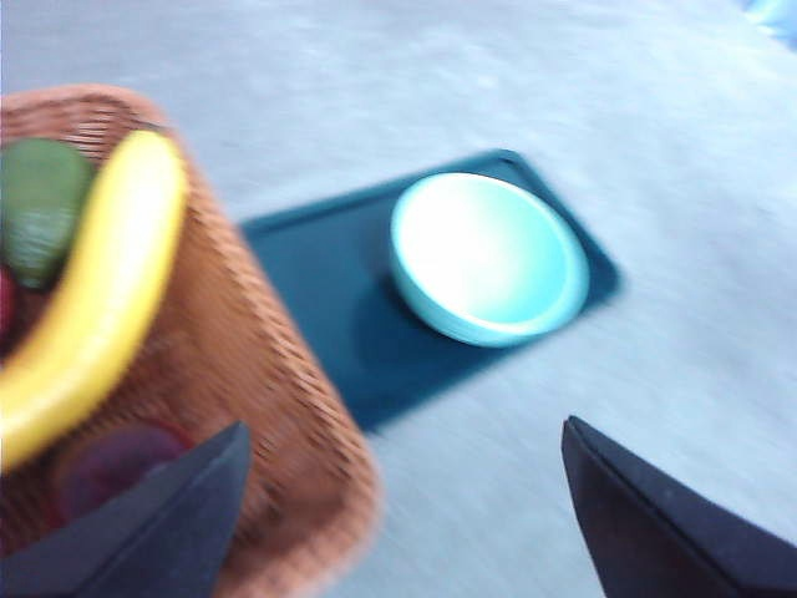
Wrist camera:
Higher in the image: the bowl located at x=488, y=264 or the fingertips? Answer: the bowl located at x=488, y=264
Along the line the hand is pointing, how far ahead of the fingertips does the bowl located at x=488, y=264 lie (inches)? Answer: 11.2 inches
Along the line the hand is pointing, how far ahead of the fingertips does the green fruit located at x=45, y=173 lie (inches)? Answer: 7.1 inches
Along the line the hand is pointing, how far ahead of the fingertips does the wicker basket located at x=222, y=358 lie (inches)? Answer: 6.4 inches
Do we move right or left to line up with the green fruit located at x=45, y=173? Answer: left
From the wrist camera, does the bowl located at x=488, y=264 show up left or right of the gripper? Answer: right
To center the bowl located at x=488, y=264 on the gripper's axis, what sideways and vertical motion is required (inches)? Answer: 2.2 inches to the right, 1.9 inches down
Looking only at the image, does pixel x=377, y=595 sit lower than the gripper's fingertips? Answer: yes
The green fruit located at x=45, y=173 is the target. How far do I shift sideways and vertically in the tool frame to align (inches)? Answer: 7.1 inches to the left, 1.2 inches up
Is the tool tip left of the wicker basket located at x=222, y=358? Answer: no
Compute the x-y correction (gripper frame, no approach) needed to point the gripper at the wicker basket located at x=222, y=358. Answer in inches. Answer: 3.9 inches to the left, 2.4 inches down
